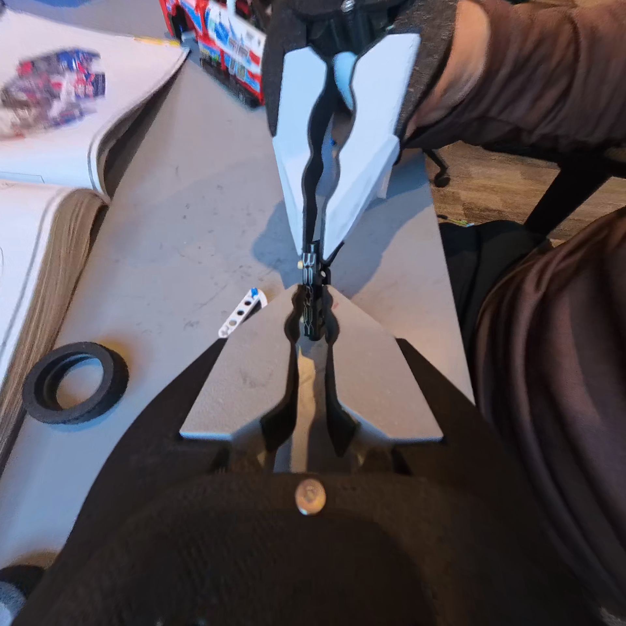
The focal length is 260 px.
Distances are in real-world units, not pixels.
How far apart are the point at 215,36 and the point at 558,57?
0.302m

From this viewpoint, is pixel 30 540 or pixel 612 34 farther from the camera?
pixel 612 34

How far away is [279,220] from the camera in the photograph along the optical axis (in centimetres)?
21.5

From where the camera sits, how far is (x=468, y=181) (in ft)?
4.320

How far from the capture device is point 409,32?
113 millimetres

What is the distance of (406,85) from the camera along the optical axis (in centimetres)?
11.4

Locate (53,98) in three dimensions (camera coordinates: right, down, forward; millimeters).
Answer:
(-237, -196, 240)

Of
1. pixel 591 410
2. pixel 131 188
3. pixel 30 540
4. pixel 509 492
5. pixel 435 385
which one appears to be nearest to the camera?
pixel 509 492

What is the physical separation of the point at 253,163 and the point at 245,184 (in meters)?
0.028

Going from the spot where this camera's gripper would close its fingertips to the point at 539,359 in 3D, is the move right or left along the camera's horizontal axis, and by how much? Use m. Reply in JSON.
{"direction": "right", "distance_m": 0.174}

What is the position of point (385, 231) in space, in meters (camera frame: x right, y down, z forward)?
(0.061, -0.069, 0.222)

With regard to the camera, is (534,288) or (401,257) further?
(534,288)

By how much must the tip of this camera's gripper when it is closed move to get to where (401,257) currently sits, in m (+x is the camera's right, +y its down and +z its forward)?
(0.072, -0.030, 0.060)

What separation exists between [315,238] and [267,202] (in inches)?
2.23

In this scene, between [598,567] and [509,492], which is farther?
[598,567]

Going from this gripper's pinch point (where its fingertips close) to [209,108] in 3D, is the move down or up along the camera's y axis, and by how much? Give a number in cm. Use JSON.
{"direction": "up", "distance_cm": 19.5}

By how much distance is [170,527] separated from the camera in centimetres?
4.6

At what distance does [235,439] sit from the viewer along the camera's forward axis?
6.3cm

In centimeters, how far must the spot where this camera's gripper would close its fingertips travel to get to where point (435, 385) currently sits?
9.1

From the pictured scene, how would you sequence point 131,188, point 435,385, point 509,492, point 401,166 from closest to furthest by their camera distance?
1. point 509,492
2. point 435,385
3. point 131,188
4. point 401,166

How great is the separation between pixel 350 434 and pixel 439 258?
0.622 ft

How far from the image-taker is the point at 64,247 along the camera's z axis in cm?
16.3

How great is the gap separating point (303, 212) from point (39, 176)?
0.202 m

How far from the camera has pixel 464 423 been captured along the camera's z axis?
0.067m

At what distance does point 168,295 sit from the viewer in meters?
0.178

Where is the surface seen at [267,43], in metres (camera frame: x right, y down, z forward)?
(-0.024, -0.141, 0.138)
